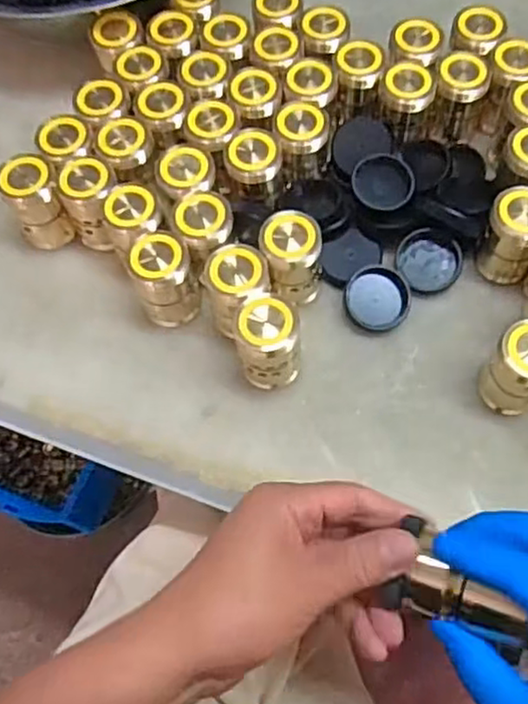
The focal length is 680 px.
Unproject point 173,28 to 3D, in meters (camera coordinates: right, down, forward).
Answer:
(-0.066, -0.237, 0.491)

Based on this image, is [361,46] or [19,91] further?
[19,91]

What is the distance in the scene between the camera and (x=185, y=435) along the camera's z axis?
1.437ft

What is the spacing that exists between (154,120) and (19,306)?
156mm

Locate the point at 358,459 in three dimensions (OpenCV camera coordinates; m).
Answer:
(0.058, 0.066, 0.420)

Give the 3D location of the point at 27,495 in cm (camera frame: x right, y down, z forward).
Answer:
(-36.2, 21.9, 107.3)

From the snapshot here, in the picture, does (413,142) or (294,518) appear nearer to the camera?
(294,518)

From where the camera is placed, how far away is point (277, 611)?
30.1 cm

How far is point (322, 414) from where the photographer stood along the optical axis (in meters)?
0.434

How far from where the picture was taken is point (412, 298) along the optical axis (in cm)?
45.9

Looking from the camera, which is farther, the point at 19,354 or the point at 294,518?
the point at 19,354

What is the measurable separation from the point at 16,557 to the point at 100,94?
0.920 metres

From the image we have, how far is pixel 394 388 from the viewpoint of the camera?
43.7cm

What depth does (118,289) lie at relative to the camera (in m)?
0.474

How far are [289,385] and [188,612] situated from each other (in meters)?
0.178

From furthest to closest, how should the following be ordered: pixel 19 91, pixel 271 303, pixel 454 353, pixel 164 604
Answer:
1. pixel 19 91
2. pixel 454 353
3. pixel 271 303
4. pixel 164 604

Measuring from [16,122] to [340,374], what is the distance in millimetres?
328

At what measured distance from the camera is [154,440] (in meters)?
0.440

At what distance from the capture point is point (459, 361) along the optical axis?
0.443 metres

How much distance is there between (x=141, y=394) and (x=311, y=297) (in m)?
0.132

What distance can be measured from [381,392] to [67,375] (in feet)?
0.668

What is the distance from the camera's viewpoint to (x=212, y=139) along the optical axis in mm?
460

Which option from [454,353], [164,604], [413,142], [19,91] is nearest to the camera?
[164,604]
